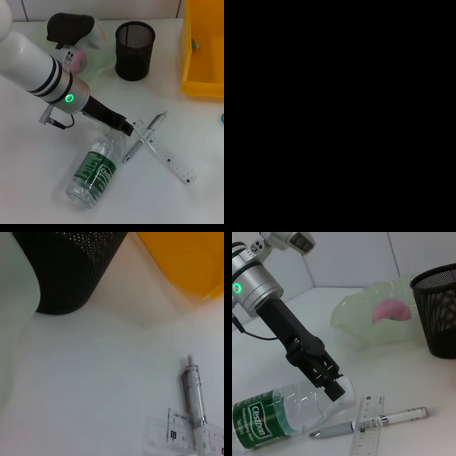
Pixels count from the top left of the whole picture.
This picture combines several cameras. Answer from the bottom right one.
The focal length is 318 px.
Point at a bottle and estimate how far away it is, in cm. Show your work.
Position in the image: (276, 415)
Edge pixels: (276, 389), (292, 436)
Size in the image = √((292 − 276)² + (436 − 389)²) = 50 px
Real size ≈ 6.2 cm
Depth = focal length × real size ÷ size in the image = 318 × 6.2 ÷ 50 = 39.4 cm
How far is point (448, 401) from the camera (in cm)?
36.1
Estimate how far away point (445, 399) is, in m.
0.366
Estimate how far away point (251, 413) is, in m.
0.390
